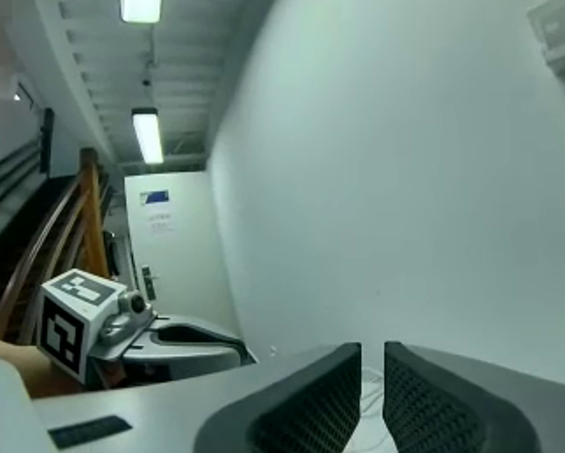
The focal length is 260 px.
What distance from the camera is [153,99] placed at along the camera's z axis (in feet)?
7.577

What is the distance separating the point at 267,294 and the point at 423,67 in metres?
1.399

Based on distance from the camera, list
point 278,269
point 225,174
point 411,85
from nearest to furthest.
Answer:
1. point 411,85
2. point 278,269
3. point 225,174

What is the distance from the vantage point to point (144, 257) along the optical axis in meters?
2.707

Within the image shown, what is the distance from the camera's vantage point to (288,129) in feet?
3.170

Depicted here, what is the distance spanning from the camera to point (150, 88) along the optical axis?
6.999 ft

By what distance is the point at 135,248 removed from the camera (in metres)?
2.702

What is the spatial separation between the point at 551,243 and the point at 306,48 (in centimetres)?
86.9

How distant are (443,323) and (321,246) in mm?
478

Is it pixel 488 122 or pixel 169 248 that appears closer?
pixel 488 122

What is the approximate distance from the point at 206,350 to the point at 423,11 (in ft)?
1.993

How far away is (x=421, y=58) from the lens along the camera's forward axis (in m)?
0.386

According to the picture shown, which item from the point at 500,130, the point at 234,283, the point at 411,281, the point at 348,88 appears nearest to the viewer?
the point at 500,130

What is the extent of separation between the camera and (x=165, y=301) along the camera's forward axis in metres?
2.706

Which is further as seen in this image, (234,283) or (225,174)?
(234,283)

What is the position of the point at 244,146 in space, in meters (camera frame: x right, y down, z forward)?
(-0.229, -0.454, 1.547)

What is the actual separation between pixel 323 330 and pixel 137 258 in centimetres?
235.5

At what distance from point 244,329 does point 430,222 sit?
8.000 feet

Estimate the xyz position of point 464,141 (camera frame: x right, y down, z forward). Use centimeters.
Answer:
(28.5, -14.0, 34.4)

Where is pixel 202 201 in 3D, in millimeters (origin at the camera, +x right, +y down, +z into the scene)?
(-835, -257, 2867)

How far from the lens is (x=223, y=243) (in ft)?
8.881

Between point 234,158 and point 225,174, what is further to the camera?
point 225,174

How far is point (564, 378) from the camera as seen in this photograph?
0.219 meters
